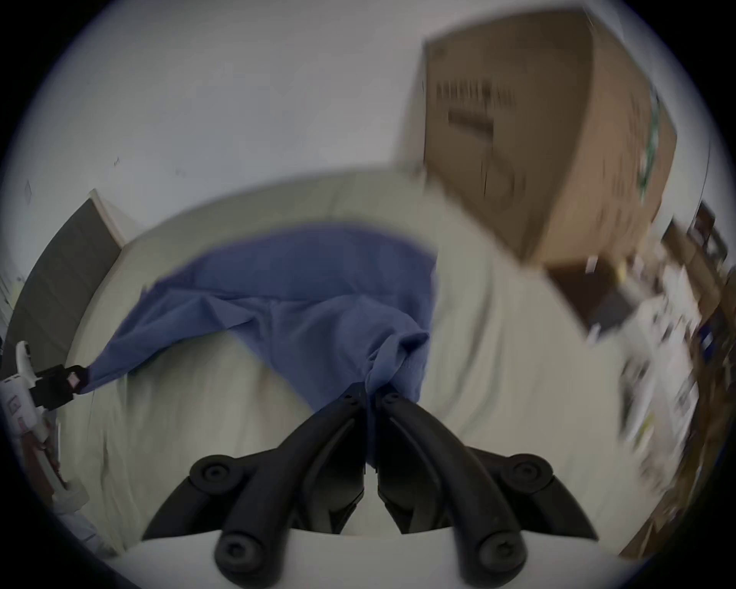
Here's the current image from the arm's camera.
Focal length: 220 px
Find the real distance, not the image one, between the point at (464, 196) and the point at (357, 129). 17.8 inches
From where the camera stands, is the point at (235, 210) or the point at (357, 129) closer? the point at (235, 210)
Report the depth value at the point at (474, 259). 11.4 inches
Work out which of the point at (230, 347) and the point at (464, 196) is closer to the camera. the point at (230, 347)
